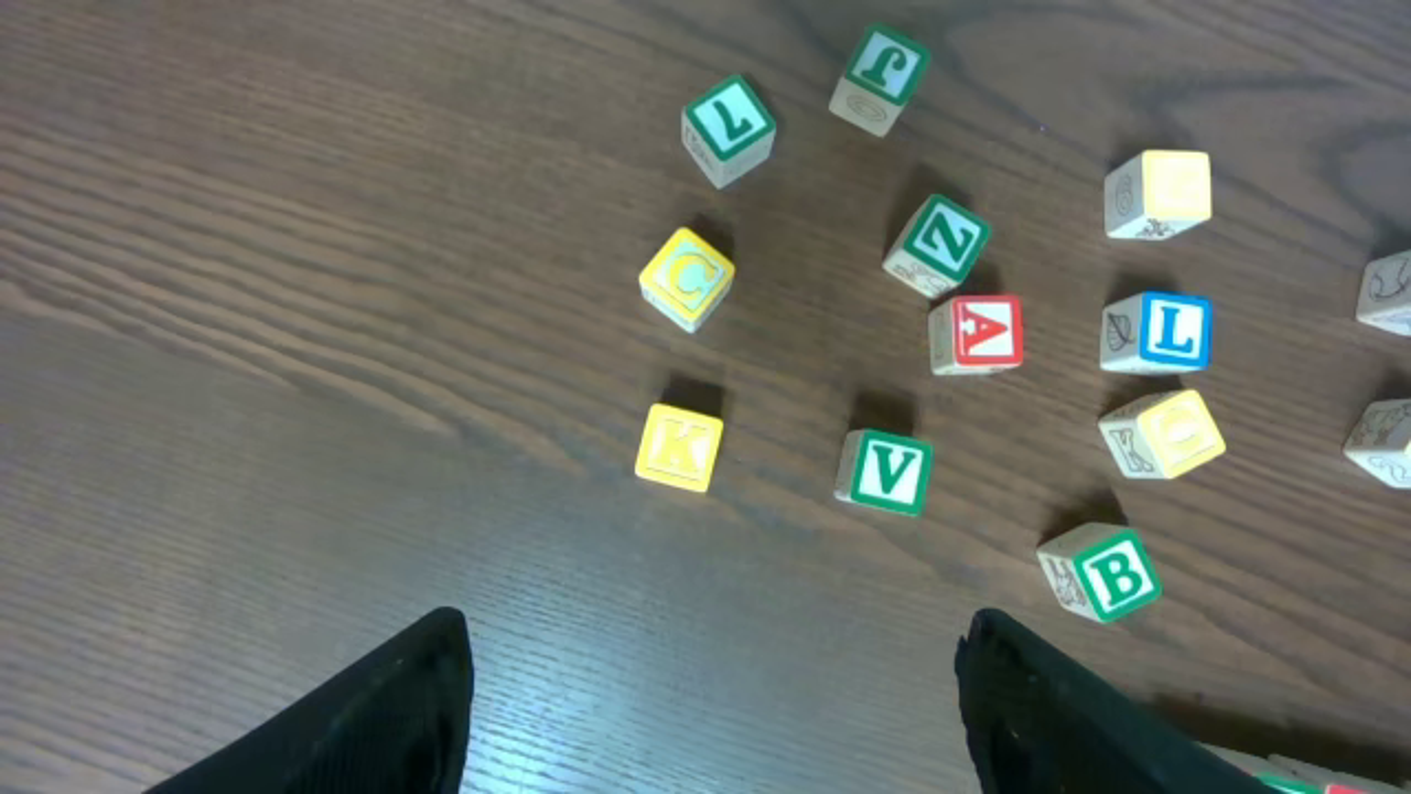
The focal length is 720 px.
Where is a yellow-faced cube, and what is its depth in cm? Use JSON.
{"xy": [688, 276], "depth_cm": 29.5}
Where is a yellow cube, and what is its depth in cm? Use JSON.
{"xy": [1162, 437], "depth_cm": 29.7}
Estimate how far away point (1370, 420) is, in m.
0.326
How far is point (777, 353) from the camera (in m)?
0.324
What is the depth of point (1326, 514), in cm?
32.7
